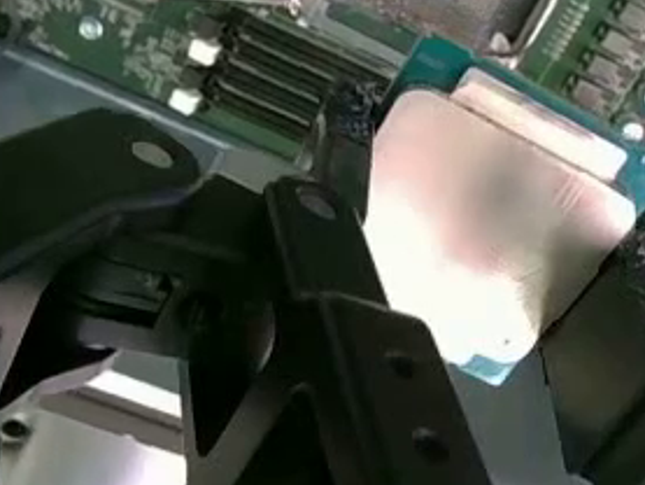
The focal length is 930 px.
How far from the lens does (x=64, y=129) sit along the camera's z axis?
10.3cm

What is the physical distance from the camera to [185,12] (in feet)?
1.09

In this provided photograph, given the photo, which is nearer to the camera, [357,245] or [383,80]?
[357,245]

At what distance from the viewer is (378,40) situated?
0.33 m

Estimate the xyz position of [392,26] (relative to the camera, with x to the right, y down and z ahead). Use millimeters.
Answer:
(25, -75, 325)

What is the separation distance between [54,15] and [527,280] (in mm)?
243

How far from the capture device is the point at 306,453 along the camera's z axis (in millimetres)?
86

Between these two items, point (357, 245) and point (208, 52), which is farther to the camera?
point (208, 52)

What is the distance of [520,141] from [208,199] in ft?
0.17

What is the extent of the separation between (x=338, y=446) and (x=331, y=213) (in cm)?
3.8

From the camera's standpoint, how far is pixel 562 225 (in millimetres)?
143

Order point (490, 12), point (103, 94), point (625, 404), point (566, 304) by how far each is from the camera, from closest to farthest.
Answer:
point (625, 404) < point (566, 304) < point (490, 12) < point (103, 94)

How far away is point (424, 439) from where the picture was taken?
0.08 meters

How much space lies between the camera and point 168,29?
13.24 inches

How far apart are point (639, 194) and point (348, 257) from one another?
61mm

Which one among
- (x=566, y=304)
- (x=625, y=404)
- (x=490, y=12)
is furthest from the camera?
(x=490, y=12)

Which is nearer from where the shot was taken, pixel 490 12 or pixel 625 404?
pixel 625 404

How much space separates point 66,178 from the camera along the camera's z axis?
0.10 meters

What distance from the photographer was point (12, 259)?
0.272ft

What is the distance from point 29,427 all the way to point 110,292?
1.160 ft

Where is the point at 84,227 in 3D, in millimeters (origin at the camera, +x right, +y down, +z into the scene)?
(-23, -1, 92)

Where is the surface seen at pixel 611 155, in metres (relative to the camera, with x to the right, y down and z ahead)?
(0.044, -0.013, 0.139)

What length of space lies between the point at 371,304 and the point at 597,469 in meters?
0.05
